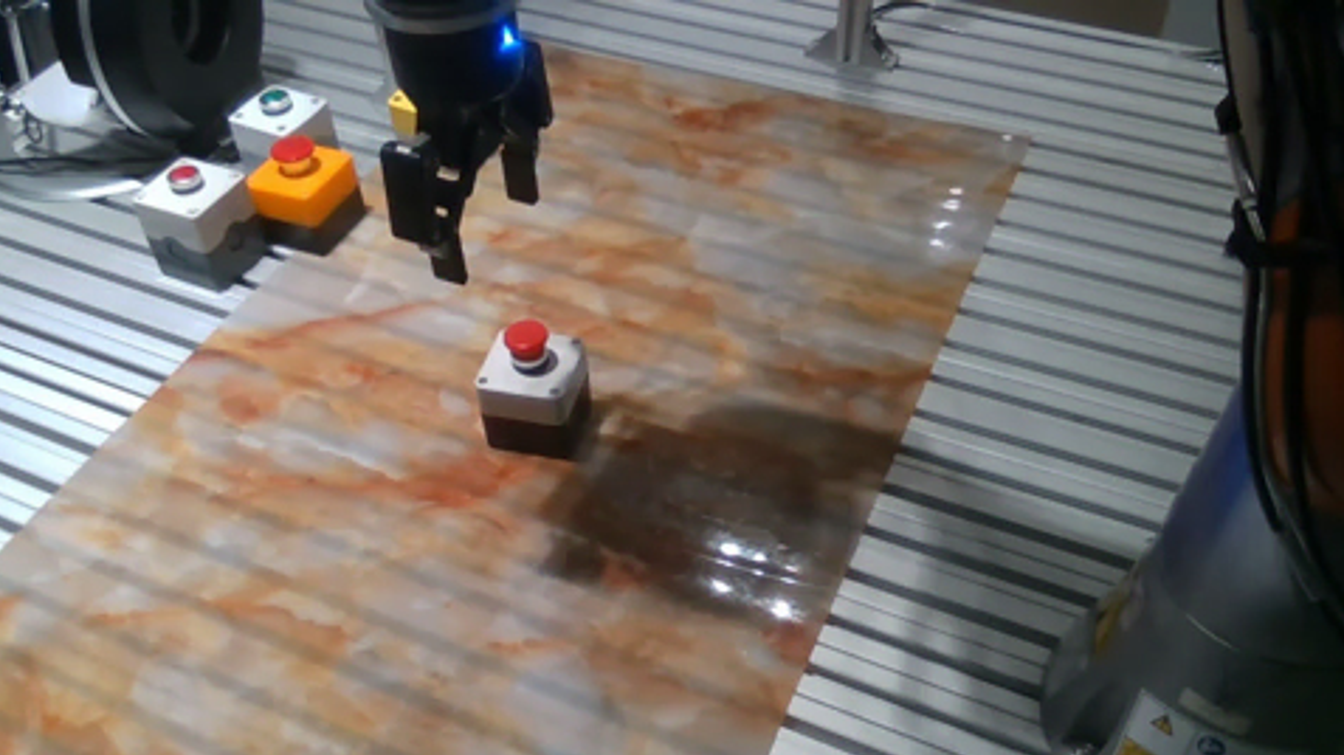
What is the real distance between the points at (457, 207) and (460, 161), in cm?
2.6
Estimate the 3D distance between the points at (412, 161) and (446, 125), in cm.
3.3
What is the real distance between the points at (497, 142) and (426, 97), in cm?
7.2
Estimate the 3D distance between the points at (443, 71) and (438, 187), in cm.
7.6
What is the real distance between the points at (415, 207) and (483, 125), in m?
0.064
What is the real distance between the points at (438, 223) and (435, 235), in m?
0.007
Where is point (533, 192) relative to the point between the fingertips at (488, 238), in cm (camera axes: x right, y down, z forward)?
2.8, -3.2, 1.2
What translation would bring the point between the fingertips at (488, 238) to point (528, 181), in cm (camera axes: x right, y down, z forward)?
2.5, -3.8, 0.8
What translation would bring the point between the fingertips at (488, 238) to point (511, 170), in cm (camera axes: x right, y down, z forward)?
1.4, -4.6, 0.8
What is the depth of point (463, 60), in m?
0.703
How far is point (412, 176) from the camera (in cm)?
72.3
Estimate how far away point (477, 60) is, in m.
0.705
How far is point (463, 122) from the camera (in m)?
0.746
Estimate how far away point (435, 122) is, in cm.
73.1
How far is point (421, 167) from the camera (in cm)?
72.0
